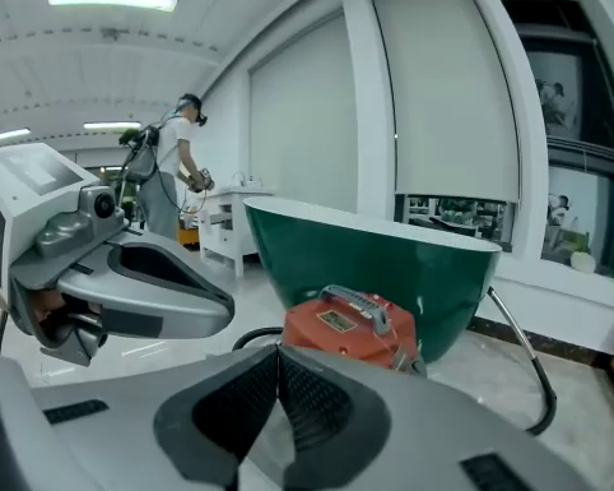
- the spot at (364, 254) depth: 607 mm
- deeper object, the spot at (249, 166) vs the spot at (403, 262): The spot at (249, 166)
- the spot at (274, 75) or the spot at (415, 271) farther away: The spot at (274, 75)
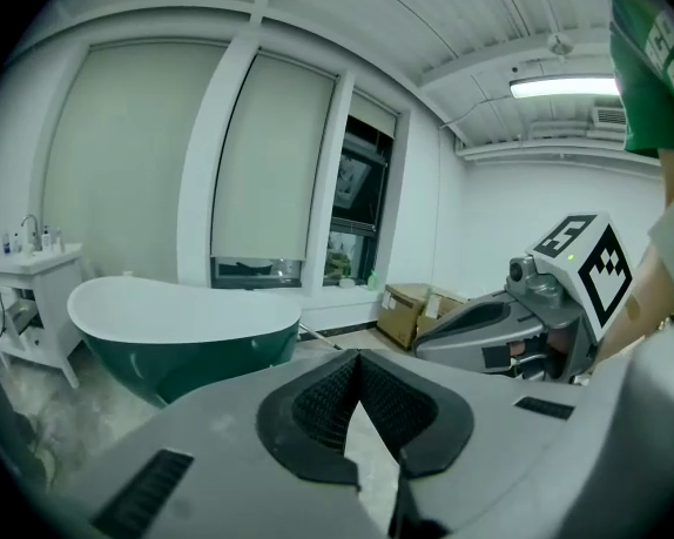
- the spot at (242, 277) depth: 1531 mm
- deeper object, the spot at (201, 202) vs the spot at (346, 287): The spot at (346, 287)
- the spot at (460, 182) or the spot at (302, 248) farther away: The spot at (460, 182)
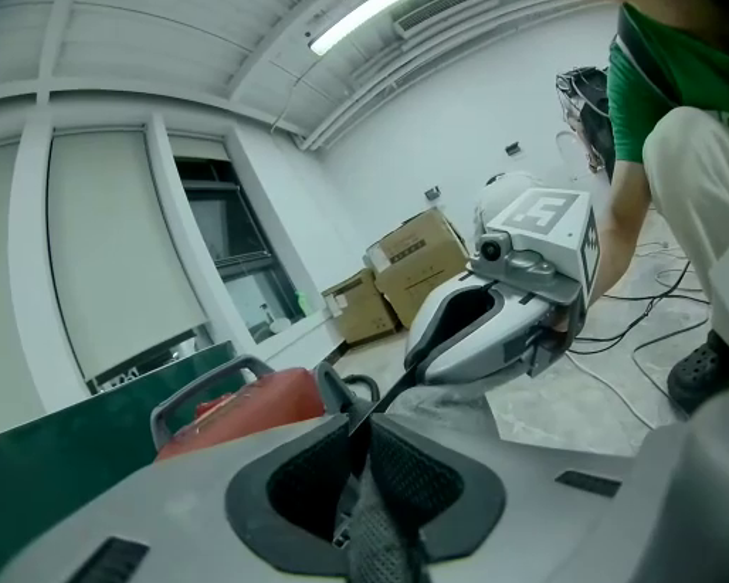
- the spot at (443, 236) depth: 1189 mm
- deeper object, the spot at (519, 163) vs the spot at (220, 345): The spot at (519, 163)
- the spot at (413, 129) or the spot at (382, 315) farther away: The spot at (413, 129)
